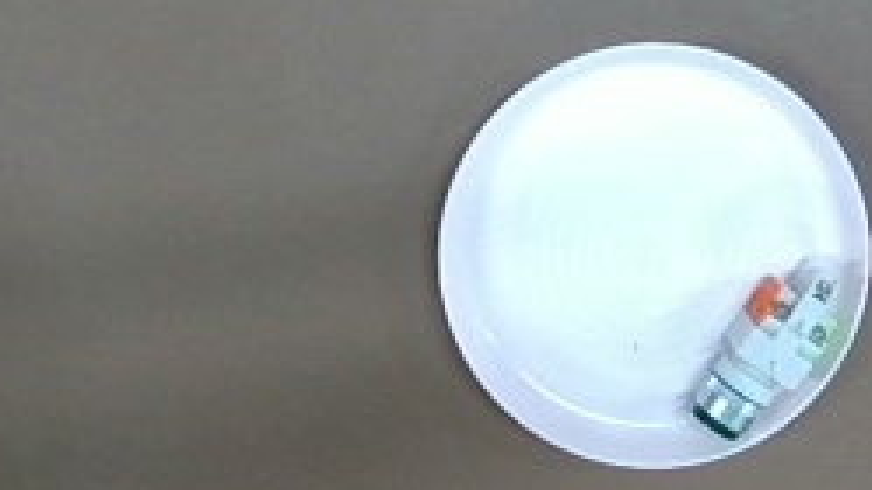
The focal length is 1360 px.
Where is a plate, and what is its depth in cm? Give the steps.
Position in the image: (656, 180)
Edge pixels: (462, 352), (844, 161)
Span in pixels = sqrt((844 - 462)^2 + (352 - 161)^2) = 427 px
Physical span: about 18.3 cm
Depth = focal length * physical span / span in pixels = 1360 * 18.3 / 427 = 58.3 cm
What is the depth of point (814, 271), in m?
0.58
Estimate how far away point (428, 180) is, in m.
0.60
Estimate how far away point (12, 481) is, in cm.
62.0
